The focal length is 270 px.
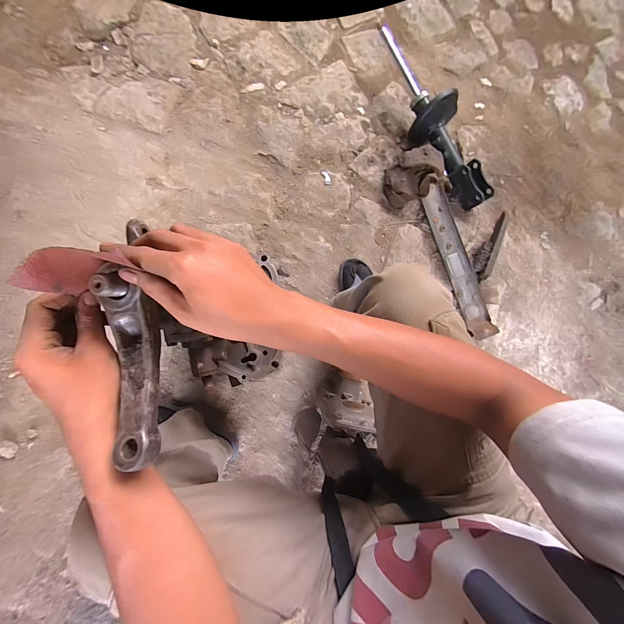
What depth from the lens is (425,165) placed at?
0.770 metres

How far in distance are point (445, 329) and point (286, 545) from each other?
322mm

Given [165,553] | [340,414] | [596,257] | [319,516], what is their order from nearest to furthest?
1. [165,553]
2. [319,516]
3. [340,414]
4. [596,257]

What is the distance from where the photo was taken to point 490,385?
0.238 metres

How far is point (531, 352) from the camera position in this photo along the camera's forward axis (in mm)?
866

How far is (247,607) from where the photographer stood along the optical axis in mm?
274

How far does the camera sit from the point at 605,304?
91.3 centimetres

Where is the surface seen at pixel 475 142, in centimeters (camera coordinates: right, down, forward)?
(53.1, -55.0, 89.1)

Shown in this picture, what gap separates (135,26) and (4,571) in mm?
1498

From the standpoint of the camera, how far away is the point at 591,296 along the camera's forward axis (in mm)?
903

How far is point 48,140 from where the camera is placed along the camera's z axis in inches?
30.23

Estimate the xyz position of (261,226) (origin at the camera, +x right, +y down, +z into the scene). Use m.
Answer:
(-0.149, -0.255, 0.815)

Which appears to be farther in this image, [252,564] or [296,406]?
[296,406]

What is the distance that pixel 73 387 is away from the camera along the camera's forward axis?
0.729ft

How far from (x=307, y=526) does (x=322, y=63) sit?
120.4cm

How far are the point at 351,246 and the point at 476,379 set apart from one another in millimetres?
650

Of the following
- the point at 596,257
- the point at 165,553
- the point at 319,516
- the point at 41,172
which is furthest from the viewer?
the point at 596,257

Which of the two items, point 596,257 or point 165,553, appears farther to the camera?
point 596,257

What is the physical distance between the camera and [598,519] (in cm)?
15.4

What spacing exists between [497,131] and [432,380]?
3.534 ft

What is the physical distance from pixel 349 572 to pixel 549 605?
22.4 cm

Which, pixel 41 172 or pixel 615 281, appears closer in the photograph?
pixel 41 172

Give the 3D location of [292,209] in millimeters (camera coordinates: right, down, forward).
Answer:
(-59, -310, 831)
